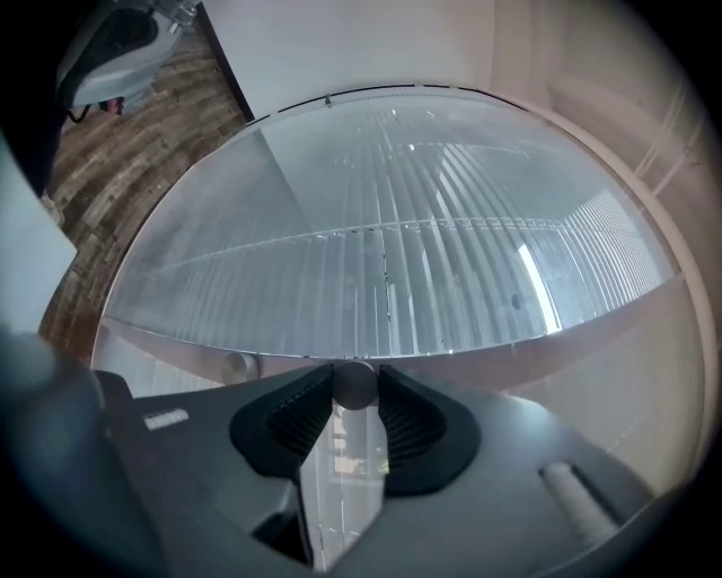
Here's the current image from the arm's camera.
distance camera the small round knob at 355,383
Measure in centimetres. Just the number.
10.4
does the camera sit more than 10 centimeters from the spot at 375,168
Yes.
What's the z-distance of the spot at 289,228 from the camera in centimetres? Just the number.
23.0
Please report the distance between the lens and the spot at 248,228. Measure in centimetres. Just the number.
25.2
